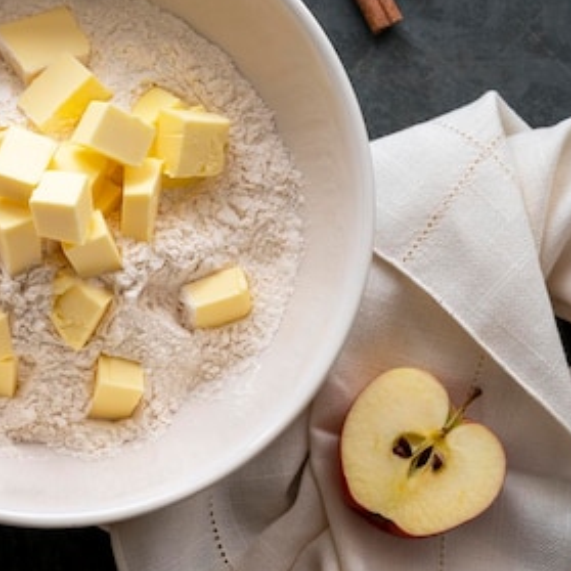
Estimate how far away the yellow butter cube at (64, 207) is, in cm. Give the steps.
Edges: (61, 170), (62, 243)
Physical span: about 2.8 cm
Apparent span = sqrt((62 - 61)^2 + (243 - 170)^2) = 73 px
Focal length: about 1940 px
Distance from the camera = focal length * physical span / apparent span = 1940 * 2.8 / 73 = 74.4 cm
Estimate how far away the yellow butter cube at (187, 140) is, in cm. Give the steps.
Edges: (154, 143), (228, 143)
Physical span: about 3.0 cm
Apparent span = 228 - 154 = 74 px
Distance from the camera = focal length * physical span / apparent span = 1940 * 3.0 / 74 = 78.6 cm
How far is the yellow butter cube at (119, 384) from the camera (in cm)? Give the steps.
Edges: (116, 356), (116, 422)
Physical span: about 2.6 cm
Apparent span = 422 - 356 = 66 px
Distance from the camera = focal length * physical span / apparent span = 1940 * 2.6 / 66 = 76.4 cm
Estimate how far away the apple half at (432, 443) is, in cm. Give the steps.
Edges: (353, 401), (476, 518)
Physical span: about 7.2 cm
Apparent span = sqrt((476 - 353)^2 + (518 - 401)^2) = 170 px
Distance from the camera = focal length * physical span / apparent span = 1940 * 7.2 / 170 = 82.2 cm
